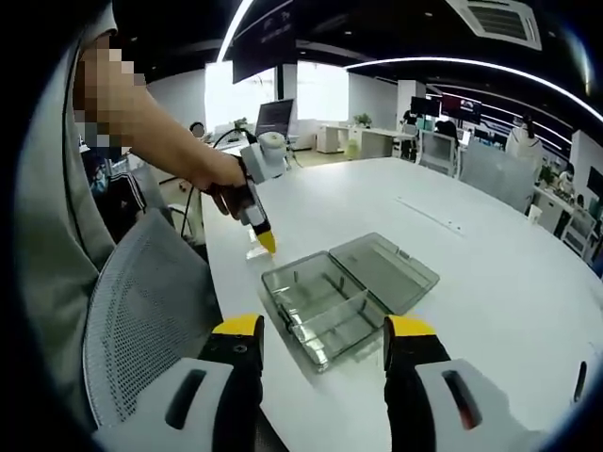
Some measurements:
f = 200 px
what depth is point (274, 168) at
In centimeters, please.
From the lens, point (274, 168) is about 30 cm away.
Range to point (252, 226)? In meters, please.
Seen from the camera, point (252, 226) lies at a depth of 0.29 m.
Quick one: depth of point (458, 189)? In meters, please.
Along the camera's viewing axis, point (458, 189) is 0.76 m out.
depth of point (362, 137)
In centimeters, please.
The distance between the lens and point (362, 137) is 372 cm.
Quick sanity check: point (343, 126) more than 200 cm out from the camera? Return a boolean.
true
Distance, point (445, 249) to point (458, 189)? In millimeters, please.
As the crow flies, point (445, 249) to point (458, 189) is 568 mm.
